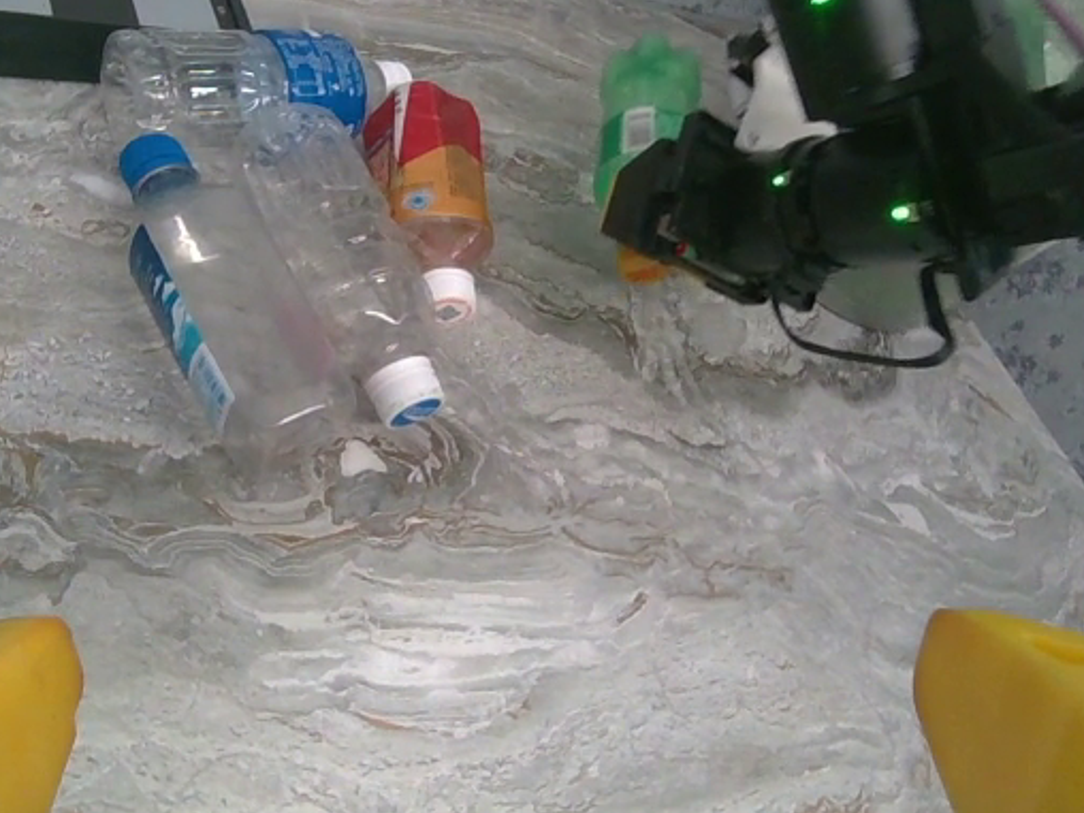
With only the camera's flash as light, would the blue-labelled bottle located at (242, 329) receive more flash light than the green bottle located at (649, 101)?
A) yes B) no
A
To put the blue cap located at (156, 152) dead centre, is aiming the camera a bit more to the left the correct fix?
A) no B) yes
B
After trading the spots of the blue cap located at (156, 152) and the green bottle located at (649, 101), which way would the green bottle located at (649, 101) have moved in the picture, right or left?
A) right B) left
B
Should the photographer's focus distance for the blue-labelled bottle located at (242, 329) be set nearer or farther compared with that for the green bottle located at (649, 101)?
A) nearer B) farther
A
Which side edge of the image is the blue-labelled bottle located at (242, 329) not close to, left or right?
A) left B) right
B
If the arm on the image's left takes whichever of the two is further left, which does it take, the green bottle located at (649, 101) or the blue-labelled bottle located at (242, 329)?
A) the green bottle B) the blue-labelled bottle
B
